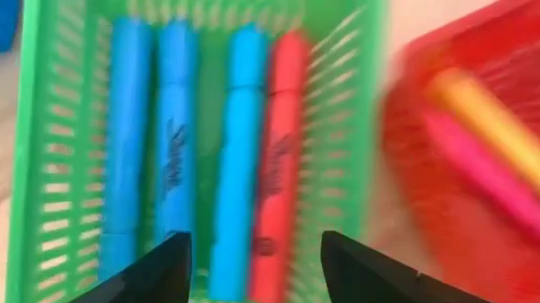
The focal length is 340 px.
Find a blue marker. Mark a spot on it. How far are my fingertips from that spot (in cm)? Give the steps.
Where the fingertips would meet: pixel (260, 249), depth: about 11.0 cm
Blue marker: pixel (248, 57), depth: about 14.0 cm
Forward = object depth - fingertip depth = 14.0 - 11.0 = 3.0 cm
Right of the fingertips: about -0.2 cm
Down from the fingertips: about -7.4 cm
Distance = sqrt(forward^2 + right^2 + down^2) = sqrt(3.0^2 + (-0.2)^2 + (-7.4)^2) = 8.0 cm
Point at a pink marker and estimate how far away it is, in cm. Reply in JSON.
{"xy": [466, 152], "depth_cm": 14.7}
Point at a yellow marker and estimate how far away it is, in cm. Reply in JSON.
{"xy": [459, 92], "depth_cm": 14.4}
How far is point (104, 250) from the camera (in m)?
0.147
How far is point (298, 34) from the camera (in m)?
0.139
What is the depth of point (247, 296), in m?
0.149
